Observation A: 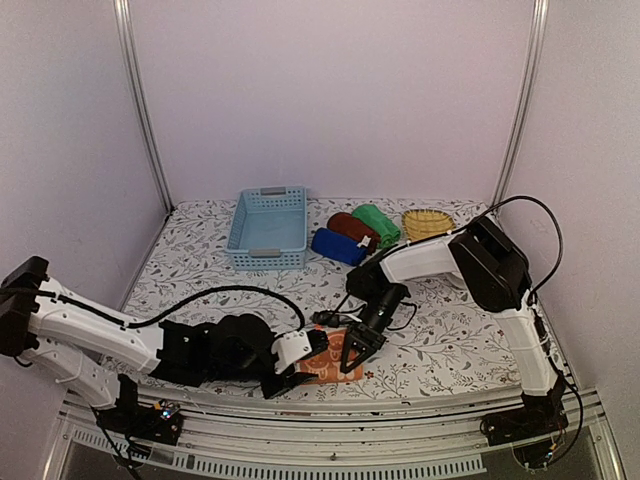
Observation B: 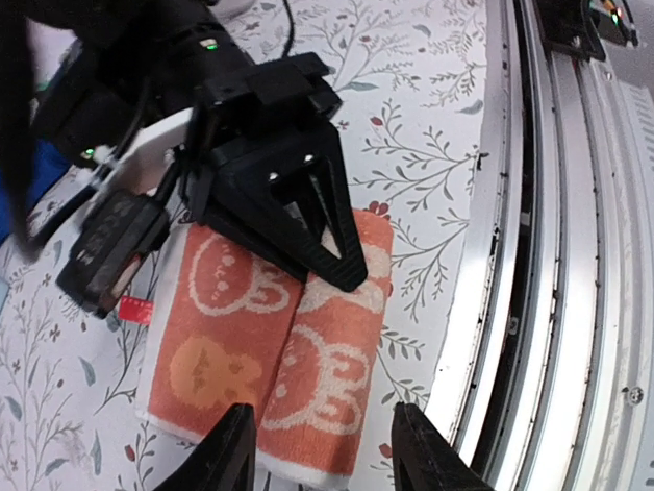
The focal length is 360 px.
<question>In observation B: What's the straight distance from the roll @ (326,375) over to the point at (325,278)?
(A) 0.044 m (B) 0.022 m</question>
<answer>(A)</answer>
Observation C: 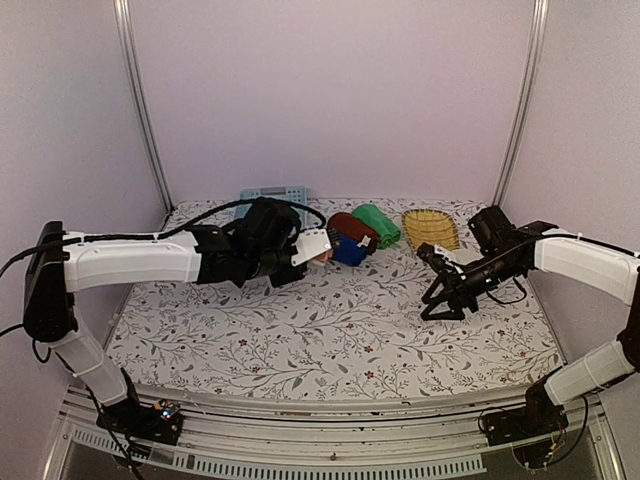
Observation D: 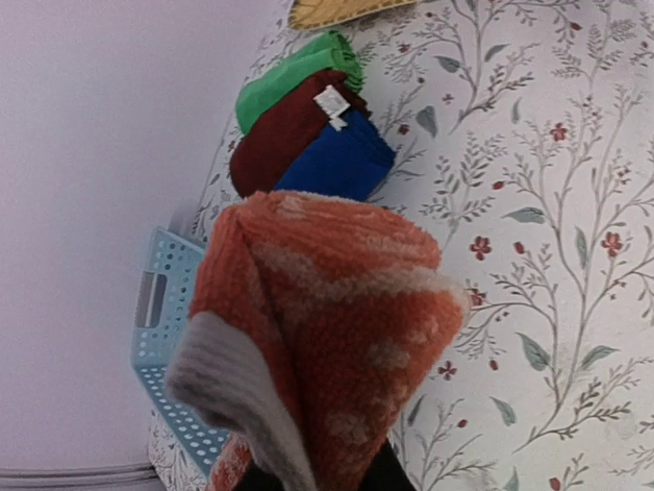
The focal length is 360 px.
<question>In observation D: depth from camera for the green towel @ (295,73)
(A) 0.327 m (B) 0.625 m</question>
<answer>(A)</answer>
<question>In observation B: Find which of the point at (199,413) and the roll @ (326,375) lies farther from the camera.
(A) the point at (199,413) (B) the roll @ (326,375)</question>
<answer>(A)</answer>
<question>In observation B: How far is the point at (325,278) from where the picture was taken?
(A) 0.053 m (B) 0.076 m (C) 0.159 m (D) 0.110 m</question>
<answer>(C)</answer>
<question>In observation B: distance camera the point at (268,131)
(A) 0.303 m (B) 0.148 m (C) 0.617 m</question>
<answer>(B)</answer>
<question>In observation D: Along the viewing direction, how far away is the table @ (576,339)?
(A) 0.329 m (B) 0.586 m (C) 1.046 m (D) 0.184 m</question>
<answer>(D)</answer>
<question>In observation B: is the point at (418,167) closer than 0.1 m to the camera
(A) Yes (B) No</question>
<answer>(B)</answer>
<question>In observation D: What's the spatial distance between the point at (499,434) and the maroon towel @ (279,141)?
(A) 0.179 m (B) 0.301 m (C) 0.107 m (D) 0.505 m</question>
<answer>(B)</answer>
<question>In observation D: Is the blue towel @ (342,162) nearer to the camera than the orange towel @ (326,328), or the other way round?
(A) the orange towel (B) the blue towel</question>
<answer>(A)</answer>
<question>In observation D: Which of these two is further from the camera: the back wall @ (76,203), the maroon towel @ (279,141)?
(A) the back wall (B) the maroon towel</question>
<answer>(A)</answer>
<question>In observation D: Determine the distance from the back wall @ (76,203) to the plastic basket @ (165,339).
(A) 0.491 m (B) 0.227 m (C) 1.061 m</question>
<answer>(B)</answer>
